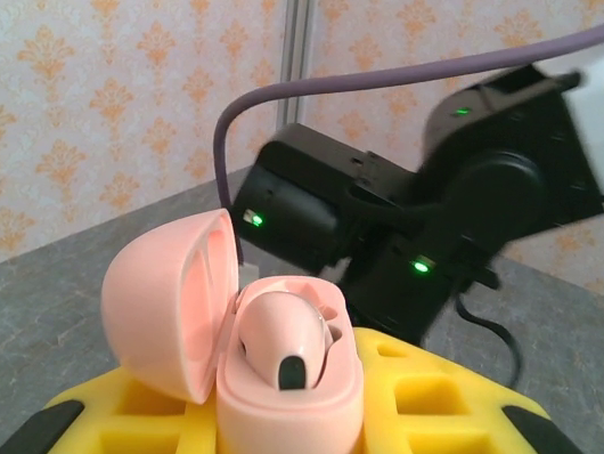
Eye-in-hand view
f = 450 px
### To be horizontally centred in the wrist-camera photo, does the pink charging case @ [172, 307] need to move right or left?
right

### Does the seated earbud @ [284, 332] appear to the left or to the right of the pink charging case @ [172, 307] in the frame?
right

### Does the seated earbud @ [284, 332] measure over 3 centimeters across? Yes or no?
no

